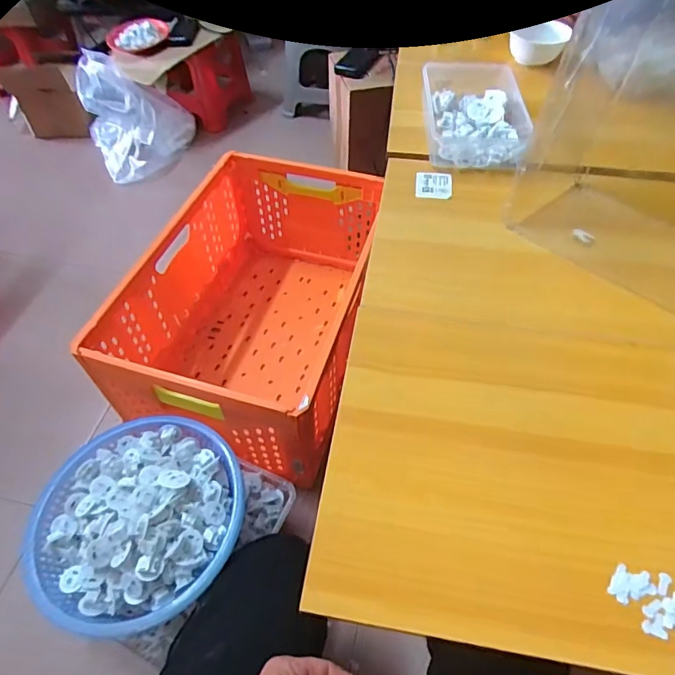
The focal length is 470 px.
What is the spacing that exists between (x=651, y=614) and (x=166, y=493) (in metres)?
0.54

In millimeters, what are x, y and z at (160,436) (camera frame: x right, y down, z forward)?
(-263, 148, 702)

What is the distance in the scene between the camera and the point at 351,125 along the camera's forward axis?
1284 mm

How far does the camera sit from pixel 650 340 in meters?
0.49

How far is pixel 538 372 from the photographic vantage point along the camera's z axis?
19.12 inches

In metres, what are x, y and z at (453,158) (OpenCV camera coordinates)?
(0.166, -0.255, 0.675)

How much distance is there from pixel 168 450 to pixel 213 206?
577mm

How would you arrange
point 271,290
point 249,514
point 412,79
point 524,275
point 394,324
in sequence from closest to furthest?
point 394,324 < point 524,275 < point 249,514 < point 412,79 < point 271,290

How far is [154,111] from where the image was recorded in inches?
58.76

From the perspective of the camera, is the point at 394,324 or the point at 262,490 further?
the point at 262,490

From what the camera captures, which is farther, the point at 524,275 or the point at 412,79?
the point at 412,79

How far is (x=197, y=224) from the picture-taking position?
39.32 inches

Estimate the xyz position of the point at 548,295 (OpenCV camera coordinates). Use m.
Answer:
(0.238, -0.048, 0.533)

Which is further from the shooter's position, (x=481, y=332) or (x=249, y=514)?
(x=249, y=514)

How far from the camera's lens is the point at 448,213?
0.62 metres

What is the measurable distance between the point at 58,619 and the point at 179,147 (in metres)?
1.42

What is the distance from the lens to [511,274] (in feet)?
1.81

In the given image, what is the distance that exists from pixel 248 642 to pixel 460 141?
0.70m

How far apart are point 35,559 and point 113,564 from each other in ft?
0.36

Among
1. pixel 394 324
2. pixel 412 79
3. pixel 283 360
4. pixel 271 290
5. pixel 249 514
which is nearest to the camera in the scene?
pixel 394 324

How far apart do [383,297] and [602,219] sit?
1.097ft

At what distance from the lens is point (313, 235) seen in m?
1.21

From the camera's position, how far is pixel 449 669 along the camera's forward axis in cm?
44.7
